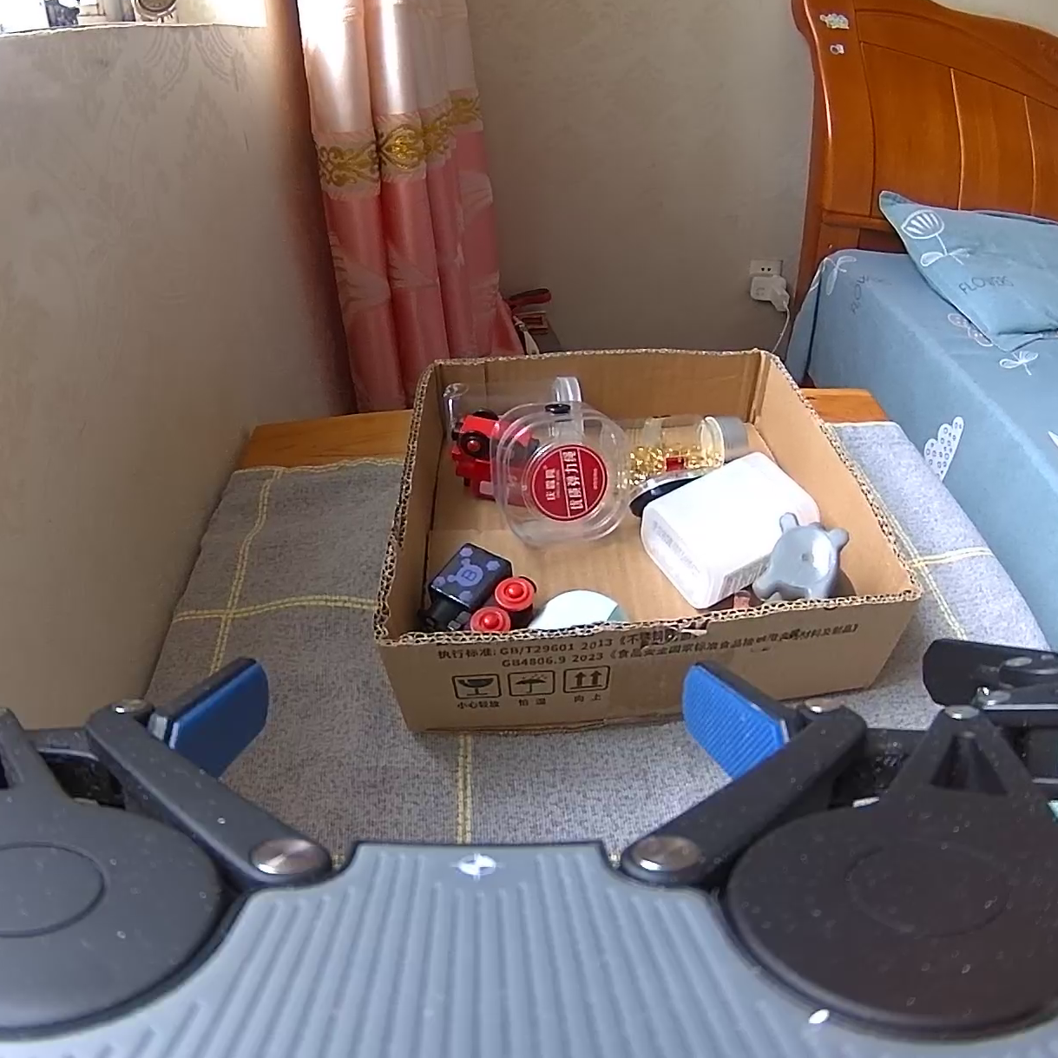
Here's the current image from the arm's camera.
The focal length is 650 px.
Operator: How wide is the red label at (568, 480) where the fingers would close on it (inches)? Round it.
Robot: It measures about 2 inches.
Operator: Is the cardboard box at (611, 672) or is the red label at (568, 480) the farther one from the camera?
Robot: It would be the red label.
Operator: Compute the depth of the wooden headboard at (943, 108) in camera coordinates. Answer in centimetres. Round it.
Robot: 92 centimetres or so.
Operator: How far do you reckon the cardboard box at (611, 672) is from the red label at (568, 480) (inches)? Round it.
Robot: Looks like 5 inches.
